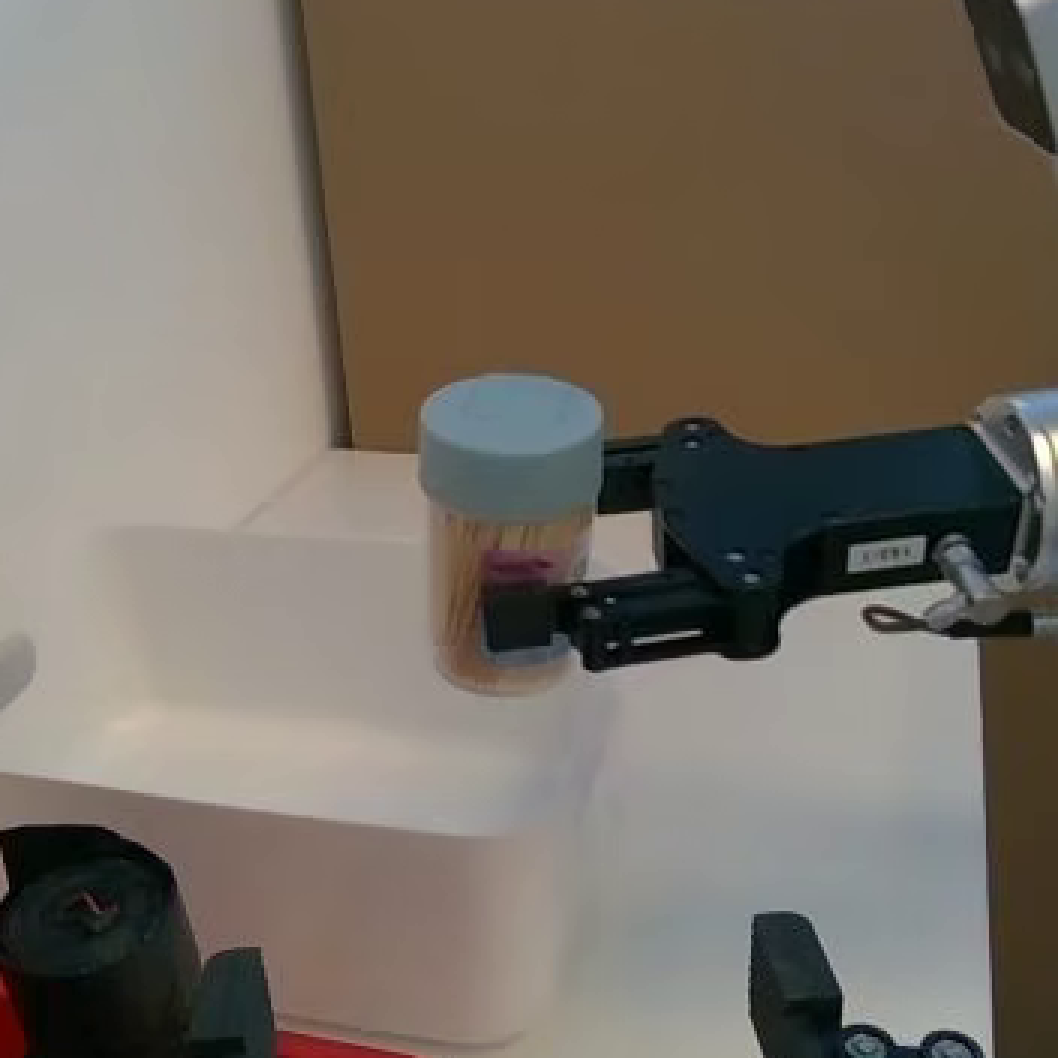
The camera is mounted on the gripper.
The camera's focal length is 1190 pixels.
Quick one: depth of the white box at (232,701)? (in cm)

62.3 centimetres

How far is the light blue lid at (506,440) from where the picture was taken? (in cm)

30.8 centimetres

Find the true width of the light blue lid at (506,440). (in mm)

49 millimetres

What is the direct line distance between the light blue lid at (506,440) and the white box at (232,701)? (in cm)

35.6 centimetres

